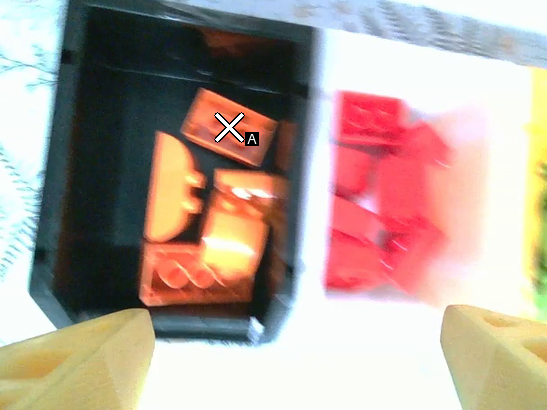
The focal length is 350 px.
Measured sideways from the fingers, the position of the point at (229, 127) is 4.1 centimeters to the left.
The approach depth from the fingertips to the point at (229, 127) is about 14.9 centimeters.
